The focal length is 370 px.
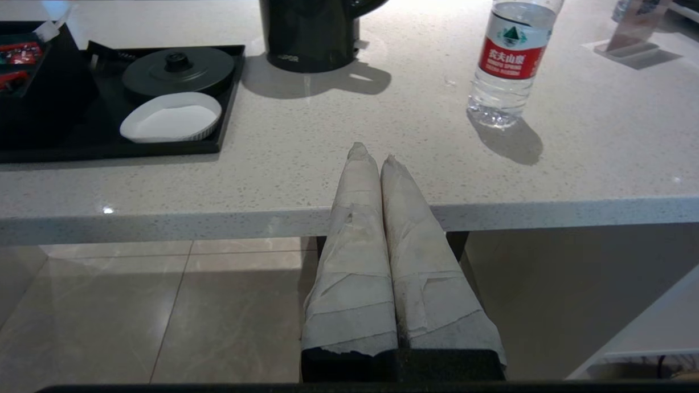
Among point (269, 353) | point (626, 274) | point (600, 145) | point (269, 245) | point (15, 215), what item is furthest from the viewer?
point (269, 245)

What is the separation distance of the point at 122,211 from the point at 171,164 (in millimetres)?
66

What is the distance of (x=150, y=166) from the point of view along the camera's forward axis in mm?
363

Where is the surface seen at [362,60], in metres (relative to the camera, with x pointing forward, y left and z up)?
(0.527, -0.018, 0.196)

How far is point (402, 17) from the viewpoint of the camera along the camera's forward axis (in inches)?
25.10

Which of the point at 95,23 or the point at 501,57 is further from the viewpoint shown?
the point at 95,23

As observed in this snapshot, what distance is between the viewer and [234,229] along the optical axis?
1.103 ft

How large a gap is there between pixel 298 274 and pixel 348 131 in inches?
37.96

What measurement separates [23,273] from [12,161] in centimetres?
118.7

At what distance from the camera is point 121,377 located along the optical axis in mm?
1051

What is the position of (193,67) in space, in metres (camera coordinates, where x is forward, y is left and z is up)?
(0.464, 0.198, 0.164)

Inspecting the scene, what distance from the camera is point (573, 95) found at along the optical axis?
0.47 metres

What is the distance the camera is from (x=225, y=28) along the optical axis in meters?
0.60

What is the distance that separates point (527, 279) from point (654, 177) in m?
0.49

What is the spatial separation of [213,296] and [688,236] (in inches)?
47.22

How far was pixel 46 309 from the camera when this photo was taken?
118.6cm

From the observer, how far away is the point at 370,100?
45.2 cm

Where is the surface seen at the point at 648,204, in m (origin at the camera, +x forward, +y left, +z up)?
(0.351, -0.287, -0.007)

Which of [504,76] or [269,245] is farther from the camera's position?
[269,245]

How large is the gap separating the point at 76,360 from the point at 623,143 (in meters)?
1.42

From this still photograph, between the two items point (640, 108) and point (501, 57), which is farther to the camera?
point (640, 108)

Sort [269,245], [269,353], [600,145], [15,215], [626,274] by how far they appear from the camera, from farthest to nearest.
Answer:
[269,245]
[269,353]
[626,274]
[600,145]
[15,215]

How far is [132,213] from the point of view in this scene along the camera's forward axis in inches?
12.64
